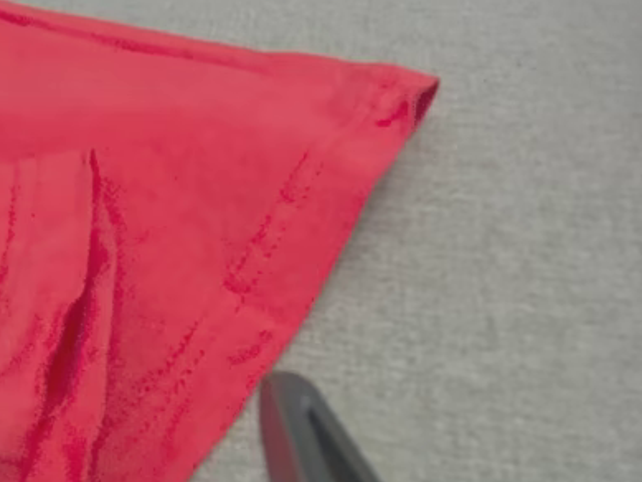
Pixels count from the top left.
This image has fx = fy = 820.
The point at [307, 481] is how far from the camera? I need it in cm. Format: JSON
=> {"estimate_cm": 8.7}
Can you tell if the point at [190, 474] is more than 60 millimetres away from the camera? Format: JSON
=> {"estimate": true}
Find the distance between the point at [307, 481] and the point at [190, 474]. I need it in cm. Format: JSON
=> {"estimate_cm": 5.2}
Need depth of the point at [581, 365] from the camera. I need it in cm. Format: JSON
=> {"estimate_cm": 16.7}
